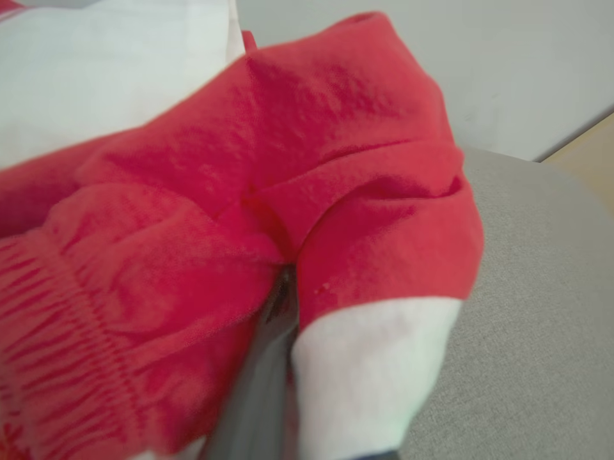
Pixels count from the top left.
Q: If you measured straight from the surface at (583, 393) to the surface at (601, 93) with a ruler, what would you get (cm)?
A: 69.1 cm
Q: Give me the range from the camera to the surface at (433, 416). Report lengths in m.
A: 0.150 m
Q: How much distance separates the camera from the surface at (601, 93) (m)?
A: 0.618 m
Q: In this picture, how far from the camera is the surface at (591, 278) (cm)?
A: 29.7 cm
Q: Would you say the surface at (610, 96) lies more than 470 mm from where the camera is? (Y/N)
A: Y
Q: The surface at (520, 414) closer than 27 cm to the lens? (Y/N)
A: Y
